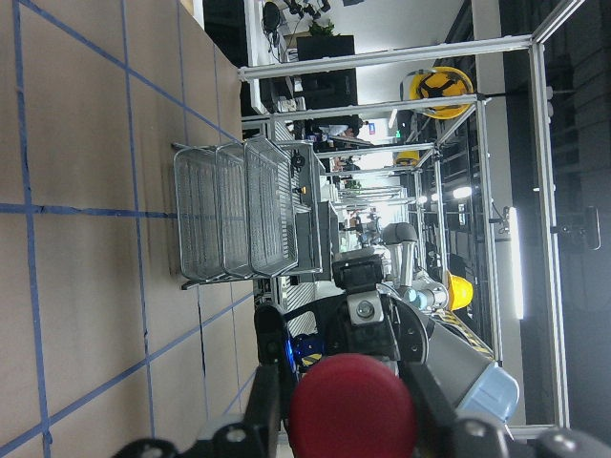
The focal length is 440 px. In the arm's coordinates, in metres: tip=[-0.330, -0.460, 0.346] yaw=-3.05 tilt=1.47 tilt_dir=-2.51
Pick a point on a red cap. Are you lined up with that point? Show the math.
Red cap: pixel (353, 410)
Spot straight below the gripper: (342, 389)
Gap right in the picture: about -0.019 m (as if seen from straight overhead; perspective puts the point's pixel right of the landing spot)
Gap up in the picture: about -0.008 m
Picture right, in the arm's axes = (cos(yaw), sin(yaw)) = (cos(-3.05), sin(-3.05)) = (-0.996, -0.091)
Picture up, in the arm's axes = (-sin(yaw), cos(yaw)) = (0.091, -0.996)
Move = gap right * picture right + gap up * picture up = -0.019 * (-0.996, -0.091) + (-0.008) * (0.091, -0.996) = (0.018, 0.010) m
Goal = tip + move = (-0.330, -0.460) + (0.018, 0.010) = (-0.312, -0.450) m
Length of the move = sqrt(0.018^2 + 0.010^2) = 0.021 m
Lined up (within 0.02 m)? 0.021 >= 0.02, so no
